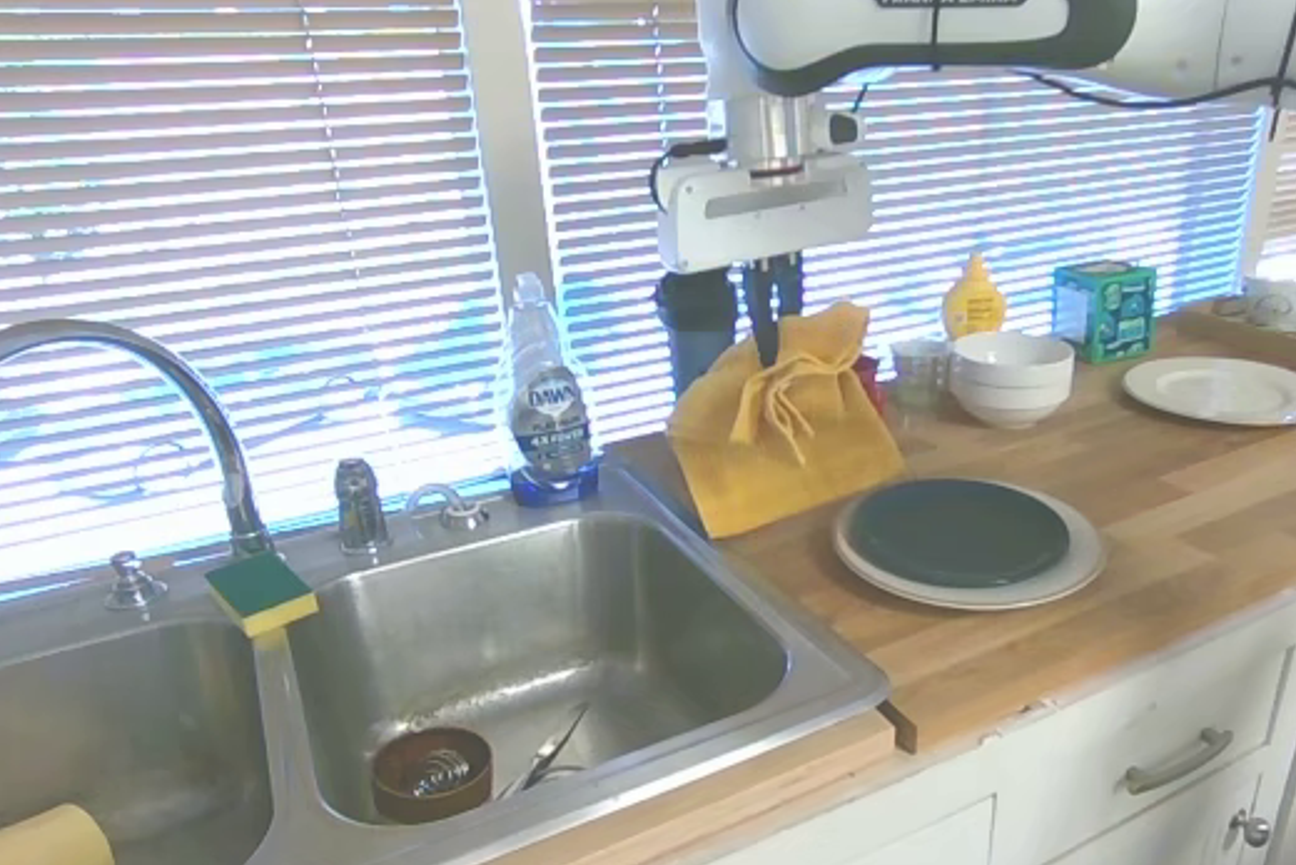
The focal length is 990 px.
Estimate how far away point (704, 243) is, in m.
0.790
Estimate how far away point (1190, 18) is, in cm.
57.4
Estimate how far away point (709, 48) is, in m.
0.759
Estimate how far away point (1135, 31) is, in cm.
58.2
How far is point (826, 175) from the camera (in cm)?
83.6
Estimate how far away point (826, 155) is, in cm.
81.5
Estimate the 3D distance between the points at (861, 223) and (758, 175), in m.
0.119
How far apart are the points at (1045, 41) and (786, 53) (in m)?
0.162
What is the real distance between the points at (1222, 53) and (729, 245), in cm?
37.6
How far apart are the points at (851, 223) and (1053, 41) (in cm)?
29.5
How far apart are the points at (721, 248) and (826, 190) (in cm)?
11.3
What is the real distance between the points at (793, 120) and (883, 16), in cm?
16.8
